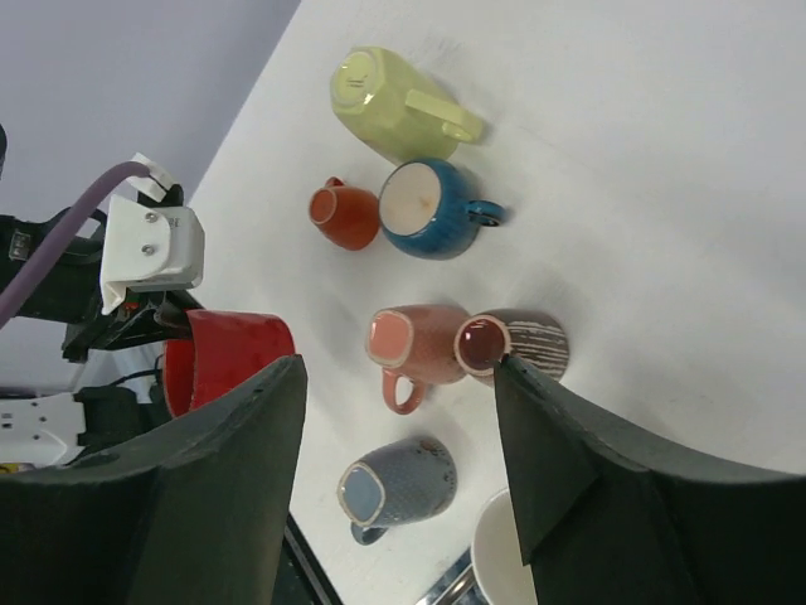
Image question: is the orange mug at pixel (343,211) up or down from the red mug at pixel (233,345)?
up
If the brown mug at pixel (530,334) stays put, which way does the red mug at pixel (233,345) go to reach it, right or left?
right
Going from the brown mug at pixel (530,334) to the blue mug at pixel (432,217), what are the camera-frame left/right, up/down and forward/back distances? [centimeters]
6.4 cm to the left, 9.1 cm up and 6.0 cm forward
